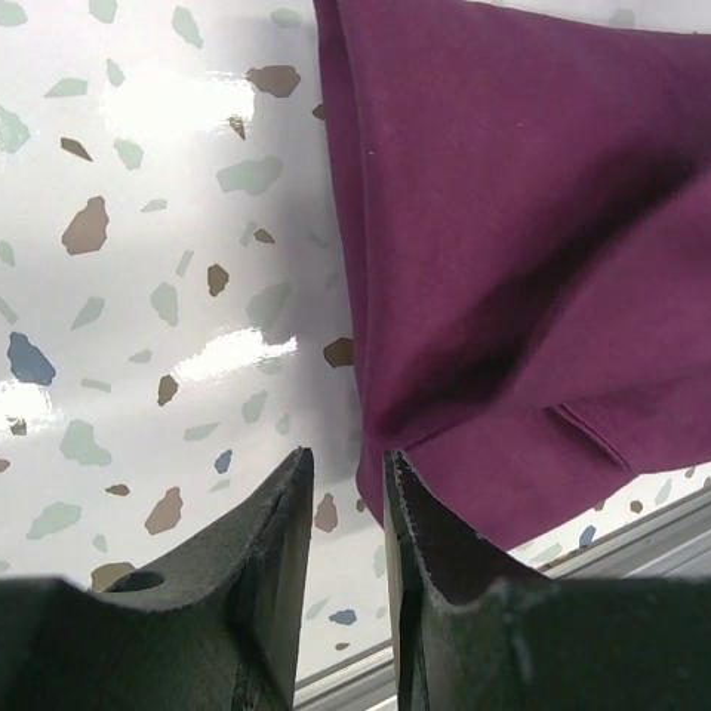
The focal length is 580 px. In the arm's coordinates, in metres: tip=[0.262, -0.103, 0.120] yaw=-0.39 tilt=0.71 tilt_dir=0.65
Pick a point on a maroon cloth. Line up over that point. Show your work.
Maroon cloth: pixel (594, 245)
Spot straight below the gripper: (256, 360)
Error right in the image ≈ 0.110 m
Error up in the image ≈ 0.050 m
Image right, in the arm's axes = (cos(yaw), sin(yaw)) = (cos(-0.39), sin(-0.39)) = (0.925, -0.380)
Image up, in the arm's axes = (-sin(yaw), cos(yaw)) = (0.380, 0.925)
Move = error right × image right + error up × image up = 0.110 × (0.925, -0.380) + 0.050 × (0.380, 0.925) = (0.121, 0.004) m
Target = tip + move = (0.262, -0.103) + (0.121, 0.004) = (0.383, -0.099) m
Distance to move = √(0.121² + 0.004²) = 0.121 m
Lined up before the move (within 0.02 m)? 0.121 ≥ 0.02, so no
